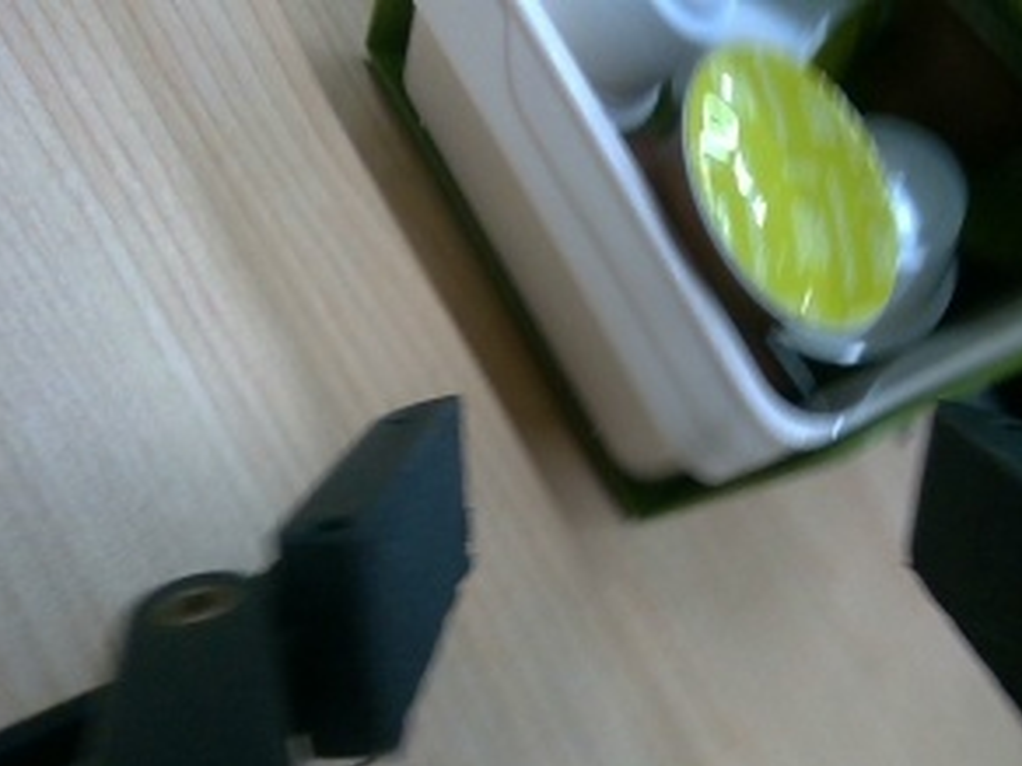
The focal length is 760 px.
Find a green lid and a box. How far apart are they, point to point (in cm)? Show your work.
Green lid: pixel (789, 183), depth ≈ 13.3 cm
Box: pixel (691, 428), depth ≈ 14.1 cm
Difference across the image ≈ 4.6 cm
Depth difference = 14.1 - 13.3 = 0.8 cm
Straight-line distance = √(difference across the image² + depth difference²) = √(4.6² + 0.8²) = 4.7 cm
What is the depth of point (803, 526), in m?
0.281
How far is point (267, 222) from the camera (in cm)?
14.7
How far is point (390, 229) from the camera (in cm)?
17.3
